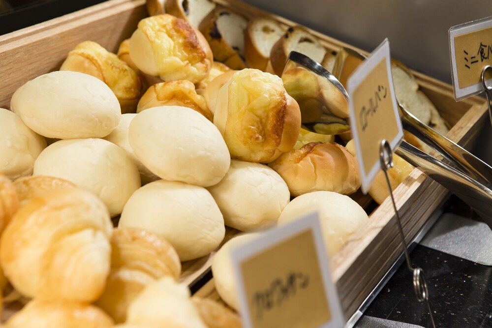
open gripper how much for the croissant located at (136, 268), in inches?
Around 2.1 inches across.
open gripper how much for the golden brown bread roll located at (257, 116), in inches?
Around 2.7 inches across.
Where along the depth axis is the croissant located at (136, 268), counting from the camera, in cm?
The croissant located at (136, 268) sits about 40.4 centimetres away.
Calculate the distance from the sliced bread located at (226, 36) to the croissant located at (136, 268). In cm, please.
Around 36.4 centimetres.
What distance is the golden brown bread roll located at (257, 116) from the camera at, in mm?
512 millimetres, roughly.
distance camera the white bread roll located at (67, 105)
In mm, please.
About 483 millimetres.
